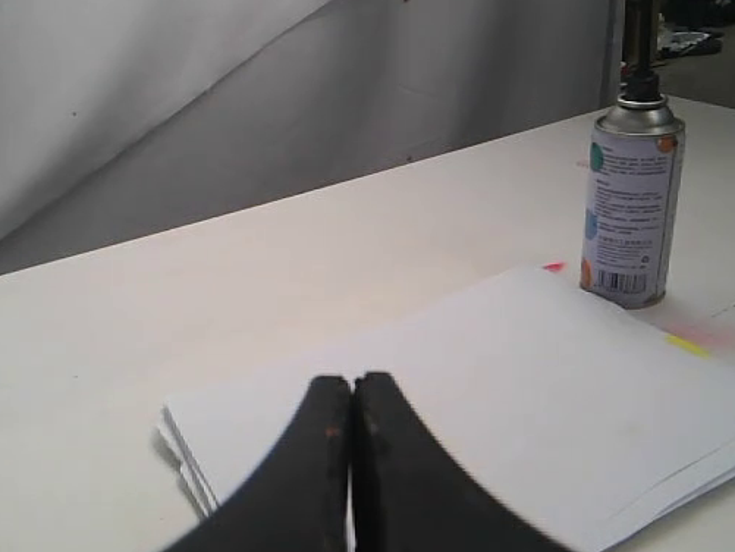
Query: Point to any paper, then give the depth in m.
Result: <496, 404>, 0.438 m
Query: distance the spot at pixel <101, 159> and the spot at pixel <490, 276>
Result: 0.543 m
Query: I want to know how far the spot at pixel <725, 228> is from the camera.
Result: 0.647 m
